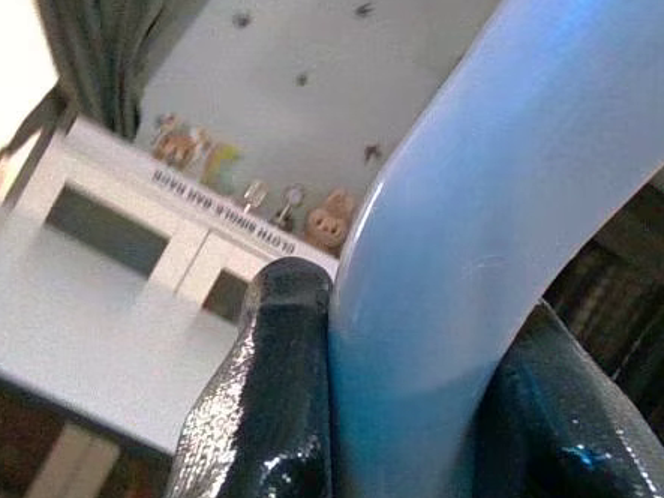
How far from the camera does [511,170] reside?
6.0cm

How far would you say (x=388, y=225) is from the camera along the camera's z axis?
0.065 meters

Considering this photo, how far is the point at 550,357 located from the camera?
2.50 inches

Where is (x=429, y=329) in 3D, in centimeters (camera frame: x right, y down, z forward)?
(1.0, 0.9, 6.5)

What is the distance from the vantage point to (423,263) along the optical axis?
2.49 inches

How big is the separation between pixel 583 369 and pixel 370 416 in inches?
0.92

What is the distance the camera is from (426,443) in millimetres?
70

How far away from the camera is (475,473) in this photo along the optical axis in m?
0.072

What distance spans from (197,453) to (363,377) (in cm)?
2.0

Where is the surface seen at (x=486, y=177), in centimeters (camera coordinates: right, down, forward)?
(1.5, -0.7, 6.1)

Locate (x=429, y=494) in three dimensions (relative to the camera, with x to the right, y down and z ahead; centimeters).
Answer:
(1.2, 2.9, 7.3)

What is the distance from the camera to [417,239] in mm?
63

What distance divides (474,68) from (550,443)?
3.8cm

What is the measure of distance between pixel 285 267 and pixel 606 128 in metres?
0.046

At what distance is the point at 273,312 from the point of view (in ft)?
0.235

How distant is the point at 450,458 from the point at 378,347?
0.017 meters

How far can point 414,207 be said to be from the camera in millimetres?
63
